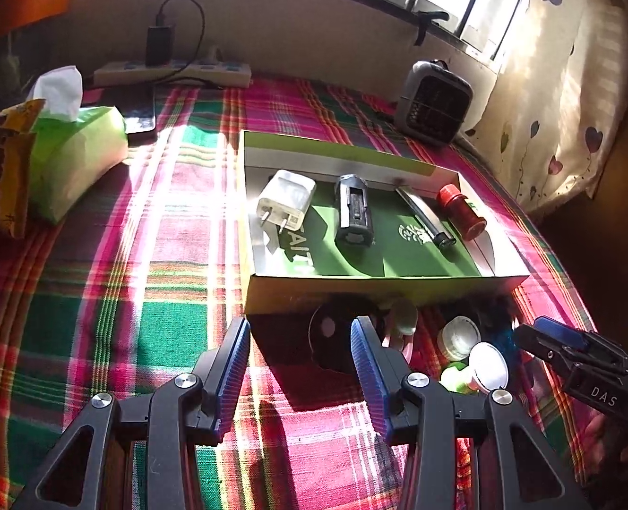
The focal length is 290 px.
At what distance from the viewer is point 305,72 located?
48.3 cm

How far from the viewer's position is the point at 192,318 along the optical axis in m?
0.141

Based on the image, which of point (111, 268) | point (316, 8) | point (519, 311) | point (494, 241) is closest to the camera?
point (111, 268)

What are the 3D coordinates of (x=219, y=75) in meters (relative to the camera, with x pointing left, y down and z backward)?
(0.136, -0.265, -0.354)

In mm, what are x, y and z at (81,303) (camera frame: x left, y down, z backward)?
(126, 28, -121)

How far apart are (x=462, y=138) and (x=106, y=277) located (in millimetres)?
633

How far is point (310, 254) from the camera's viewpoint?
0.192m

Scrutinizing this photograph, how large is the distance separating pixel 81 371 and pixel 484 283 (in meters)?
0.257

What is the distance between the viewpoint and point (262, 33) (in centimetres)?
40.4

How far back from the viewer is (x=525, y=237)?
1.115ft

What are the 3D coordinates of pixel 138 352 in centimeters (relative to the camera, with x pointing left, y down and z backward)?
(8.5, 4.9, -11.8)

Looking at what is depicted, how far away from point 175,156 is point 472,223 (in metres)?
0.278

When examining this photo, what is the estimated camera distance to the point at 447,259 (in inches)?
9.28

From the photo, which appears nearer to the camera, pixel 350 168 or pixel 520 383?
pixel 520 383

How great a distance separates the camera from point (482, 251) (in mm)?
263

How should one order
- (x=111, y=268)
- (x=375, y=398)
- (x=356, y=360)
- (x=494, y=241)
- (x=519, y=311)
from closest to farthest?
(x=375, y=398), (x=356, y=360), (x=111, y=268), (x=519, y=311), (x=494, y=241)

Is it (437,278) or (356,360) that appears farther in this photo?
(437,278)

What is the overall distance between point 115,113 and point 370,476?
29.1 cm

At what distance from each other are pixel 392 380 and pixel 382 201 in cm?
20.6

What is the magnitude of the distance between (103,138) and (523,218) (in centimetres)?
55.1

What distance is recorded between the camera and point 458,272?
0.756 ft

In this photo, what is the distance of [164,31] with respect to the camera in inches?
11.41

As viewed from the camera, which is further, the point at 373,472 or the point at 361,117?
the point at 361,117
